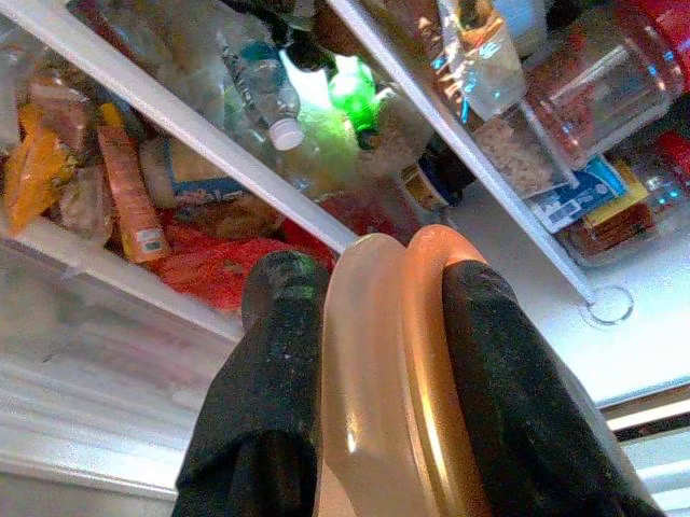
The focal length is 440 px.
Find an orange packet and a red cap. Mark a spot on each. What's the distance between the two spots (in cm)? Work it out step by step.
Orange packet: pixel (145, 242), depth ≈ 46.9 cm
Red cap: pixel (672, 145), depth ≈ 41.9 cm
Offset across the image ≈ 53.8 cm
Depth offset = 46.9 − 41.9 = 5.0 cm
Total distance = √(offset across the image² + depth offset²) = √(53.8² + 5.0²) = 54.0 cm
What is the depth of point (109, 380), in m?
0.660
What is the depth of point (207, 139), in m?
0.350
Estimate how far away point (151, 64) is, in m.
0.484
